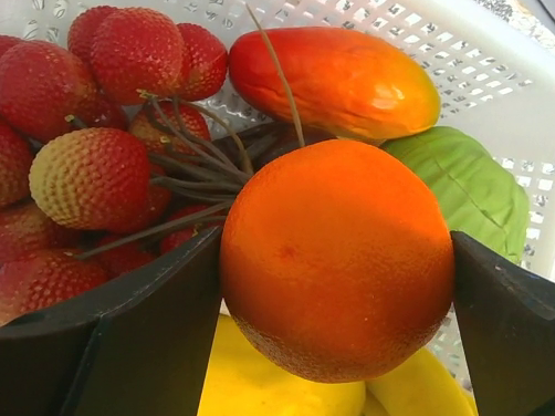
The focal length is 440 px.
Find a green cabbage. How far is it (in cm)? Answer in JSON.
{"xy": [483, 201], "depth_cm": 21.0}
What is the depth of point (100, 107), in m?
0.173
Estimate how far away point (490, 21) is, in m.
0.213
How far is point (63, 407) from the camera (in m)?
0.063
